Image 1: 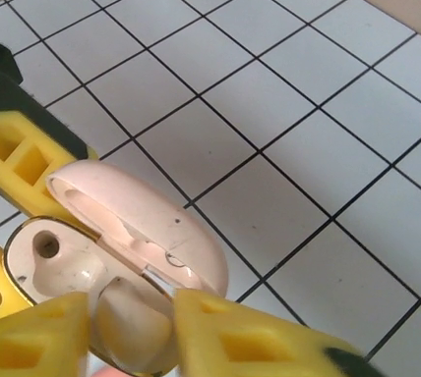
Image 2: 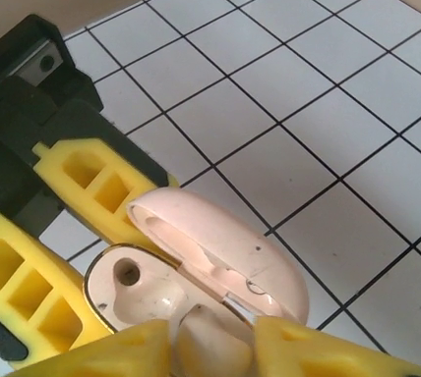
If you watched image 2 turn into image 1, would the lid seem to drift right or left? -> Left.
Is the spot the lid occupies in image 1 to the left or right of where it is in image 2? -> Left.
